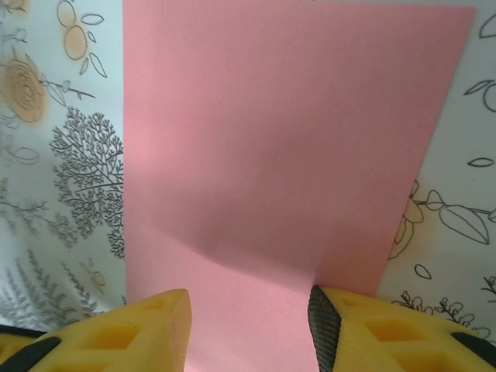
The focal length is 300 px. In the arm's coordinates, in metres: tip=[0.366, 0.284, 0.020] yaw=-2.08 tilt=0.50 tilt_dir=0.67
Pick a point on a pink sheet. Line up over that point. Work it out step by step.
Pink sheet: at (287, 139)
Where the gripper would land: (264, 287)
Offset right in the picture: about 0.007 m
Offset up in the picture: about 0.049 m
Picture right, in the arm's axes = (cos(yaw), sin(yaw)) = (cos(-2.08), sin(-2.08)) = (-0.487, -0.873)
Picture up, in the arm's axes = (-sin(yaw), cos(yaw)) = (0.873, -0.487)
Move = offset right * picture right + offset up * picture up = 0.007 * (-0.487, -0.873) + 0.049 * (0.873, -0.487) = (0.039, -0.030) m
Goal = tip + move = (0.366, 0.284) + (0.039, -0.030) = (0.405, 0.254) m
Distance to move = sqrt(0.039^2 + (-0.030)^2) = 0.049 m
Already lined up (within 0.02 m)? 0.049 >= 0.02, so no
